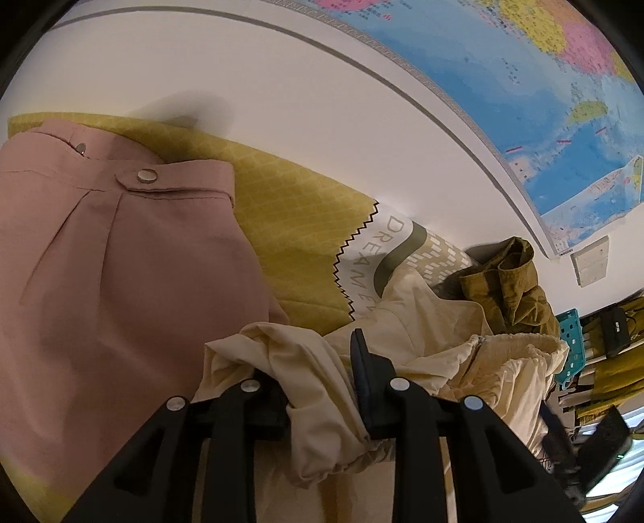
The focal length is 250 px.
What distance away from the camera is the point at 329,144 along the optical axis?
0.156 meters

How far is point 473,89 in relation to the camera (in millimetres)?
104

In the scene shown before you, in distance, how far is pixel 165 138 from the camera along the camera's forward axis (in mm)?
133

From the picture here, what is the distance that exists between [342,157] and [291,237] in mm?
76

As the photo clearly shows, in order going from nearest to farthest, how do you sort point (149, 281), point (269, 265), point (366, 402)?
point (366, 402) < point (149, 281) < point (269, 265)

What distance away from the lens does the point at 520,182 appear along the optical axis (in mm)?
161

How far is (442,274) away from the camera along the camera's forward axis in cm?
28.4

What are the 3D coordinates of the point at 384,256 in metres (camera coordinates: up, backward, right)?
(0.016, -0.243, 0.064)

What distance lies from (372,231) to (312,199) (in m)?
0.064

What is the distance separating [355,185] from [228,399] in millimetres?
172

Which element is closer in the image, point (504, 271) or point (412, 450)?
point (412, 450)

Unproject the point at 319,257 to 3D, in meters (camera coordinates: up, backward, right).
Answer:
(0.013, -0.220, -0.002)

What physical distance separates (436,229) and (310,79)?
0.612 feet

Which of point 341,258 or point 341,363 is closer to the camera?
point 341,363

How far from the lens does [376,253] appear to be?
0.785 ft

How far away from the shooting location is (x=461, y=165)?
0.529 ft

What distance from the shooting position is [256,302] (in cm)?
13.6
